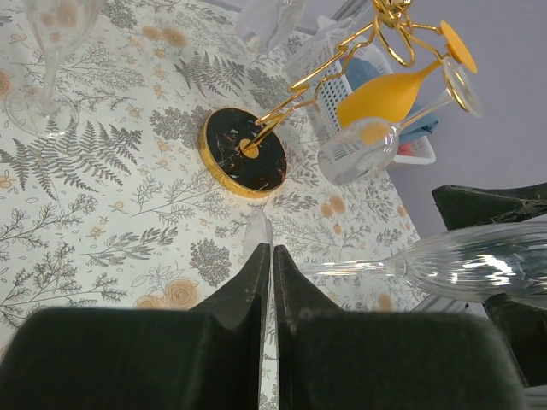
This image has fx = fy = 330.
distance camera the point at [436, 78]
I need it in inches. ~30.1 inches
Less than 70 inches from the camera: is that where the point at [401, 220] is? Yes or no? yes
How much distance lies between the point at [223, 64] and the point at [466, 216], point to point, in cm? ~50.2 centimeters
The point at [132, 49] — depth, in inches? ~19.3 inches
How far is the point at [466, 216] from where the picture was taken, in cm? ~25.3 centimeters
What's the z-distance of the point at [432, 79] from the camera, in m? ~0.773 meters
